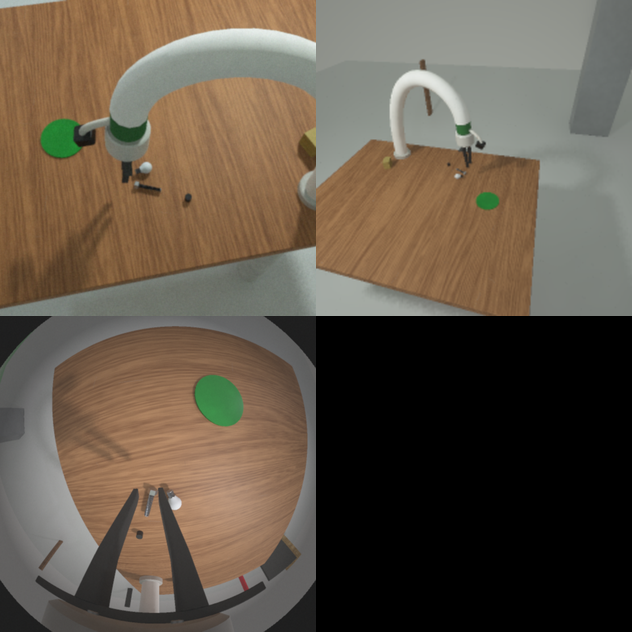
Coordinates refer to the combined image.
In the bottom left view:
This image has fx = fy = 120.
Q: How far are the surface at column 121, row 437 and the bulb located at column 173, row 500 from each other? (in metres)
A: About 0.139 metres.
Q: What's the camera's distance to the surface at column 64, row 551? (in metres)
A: About 1.523 metres.
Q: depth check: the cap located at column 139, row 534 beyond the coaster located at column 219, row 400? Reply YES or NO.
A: YES.
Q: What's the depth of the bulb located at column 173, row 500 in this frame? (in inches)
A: About 7.7 inches.
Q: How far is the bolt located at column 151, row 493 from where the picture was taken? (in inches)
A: About 7.8 inches.
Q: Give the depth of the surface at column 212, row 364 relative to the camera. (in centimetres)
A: About 13.8 centimetres.
